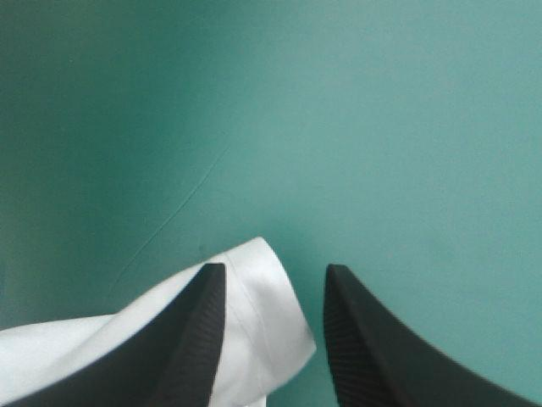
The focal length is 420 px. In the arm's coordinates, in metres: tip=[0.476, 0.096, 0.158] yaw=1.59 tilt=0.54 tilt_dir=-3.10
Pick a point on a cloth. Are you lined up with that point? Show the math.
Cloth: pixel (55, 354)
Going straight down, the gripper lands at: (274, 285)
Error right in the picture ≈ -0.090 m
Error up in the picture ≈ -0.030 m
Picture right, in the arm's axes = (cos(yaw), sin(yaw)) = (cos(1.59), sin(1.59)) = (-0.019, 1.000)
Picture up, in the arm's axes = (-sin(yaw), cos(yaw)) = (-1.000, -0.019)
Move = error right · picture right + error up · picture up = -0.090 · (-0.019, 1.000) + (-0.030) · (-1.000, -0.019) = (0.032, -0.089) m
New position = tip + move = (0.476, 0.096) + (0.032, -0.089) = (0.508, 0.007) m
Length of the move = √(0.032² + (-0.089)²) = 0.095 m
Lined up (within 0.02 m)? 0.095 ≥ 0.02, so no
